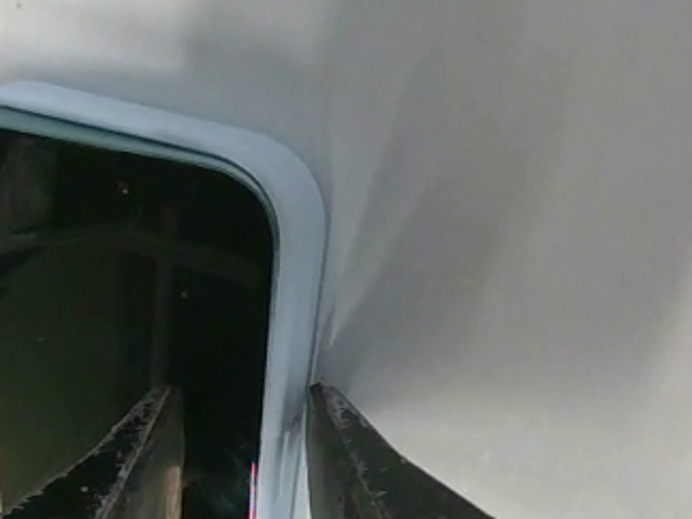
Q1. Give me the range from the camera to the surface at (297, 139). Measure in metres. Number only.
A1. 0.137

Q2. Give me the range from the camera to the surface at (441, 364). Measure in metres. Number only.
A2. 0.141

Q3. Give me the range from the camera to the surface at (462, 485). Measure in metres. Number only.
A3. 0.148

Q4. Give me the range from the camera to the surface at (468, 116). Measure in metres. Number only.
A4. 0.125

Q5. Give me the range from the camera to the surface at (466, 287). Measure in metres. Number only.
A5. 0.135

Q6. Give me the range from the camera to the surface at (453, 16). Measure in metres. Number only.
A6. 0.121

